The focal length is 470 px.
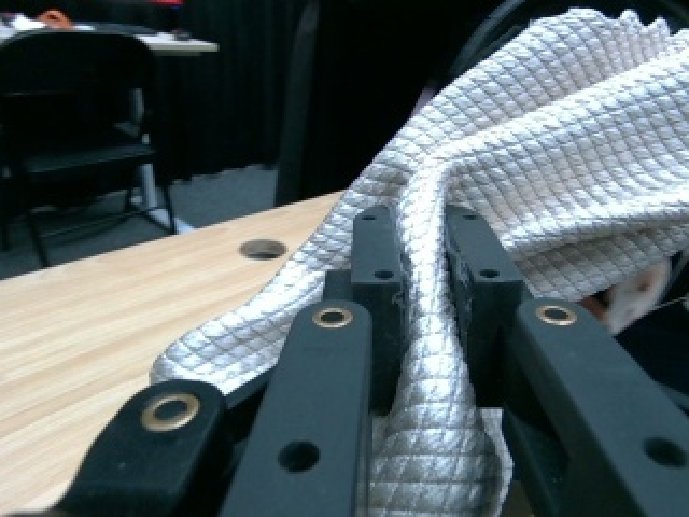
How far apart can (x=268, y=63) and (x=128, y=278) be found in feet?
7.25

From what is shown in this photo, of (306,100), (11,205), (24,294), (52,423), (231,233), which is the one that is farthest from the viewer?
(11,205)

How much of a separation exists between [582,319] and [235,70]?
246.8 centimetres

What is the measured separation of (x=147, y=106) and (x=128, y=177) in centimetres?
48.1

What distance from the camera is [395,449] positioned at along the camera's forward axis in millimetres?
78

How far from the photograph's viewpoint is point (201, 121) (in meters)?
2.29

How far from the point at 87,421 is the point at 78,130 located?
167.1 cm

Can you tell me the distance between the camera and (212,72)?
7.273ft

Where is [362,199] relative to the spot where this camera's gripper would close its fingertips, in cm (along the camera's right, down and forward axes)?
(-0.9, -1.1, 1.9)

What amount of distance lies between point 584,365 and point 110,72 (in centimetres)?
165.3

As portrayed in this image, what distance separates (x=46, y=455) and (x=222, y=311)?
16.2 cm

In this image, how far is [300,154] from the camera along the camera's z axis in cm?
151.0

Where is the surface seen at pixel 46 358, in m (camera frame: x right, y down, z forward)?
(-0.208, 0.070, 0.343)

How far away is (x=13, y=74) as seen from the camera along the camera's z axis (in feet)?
4.09

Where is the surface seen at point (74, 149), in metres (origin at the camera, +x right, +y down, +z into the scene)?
(-0.837, -0.339, 1.521)

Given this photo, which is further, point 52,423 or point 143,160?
point 143,160

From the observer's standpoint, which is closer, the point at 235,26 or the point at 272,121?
the point at 235,26

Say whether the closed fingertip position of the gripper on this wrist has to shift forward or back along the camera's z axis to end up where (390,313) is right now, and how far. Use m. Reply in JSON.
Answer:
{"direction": "back", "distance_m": 0.026}

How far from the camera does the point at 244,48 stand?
2.27 meters

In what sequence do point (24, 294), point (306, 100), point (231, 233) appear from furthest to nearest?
point (306, 100) → point (231, 233) → point (24, 294)

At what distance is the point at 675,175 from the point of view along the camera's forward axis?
0.374 feet

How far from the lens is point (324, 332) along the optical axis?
71 millimetres

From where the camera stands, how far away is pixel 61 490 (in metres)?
0.26

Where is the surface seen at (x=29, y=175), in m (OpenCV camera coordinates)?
(-0.871, -0.230, 1.365)

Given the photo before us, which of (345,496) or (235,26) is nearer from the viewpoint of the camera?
(345,496)

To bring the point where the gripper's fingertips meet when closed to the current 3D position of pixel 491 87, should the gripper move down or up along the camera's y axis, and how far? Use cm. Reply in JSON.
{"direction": "up", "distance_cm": 4.3}

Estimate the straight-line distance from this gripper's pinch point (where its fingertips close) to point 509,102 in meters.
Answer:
0.06
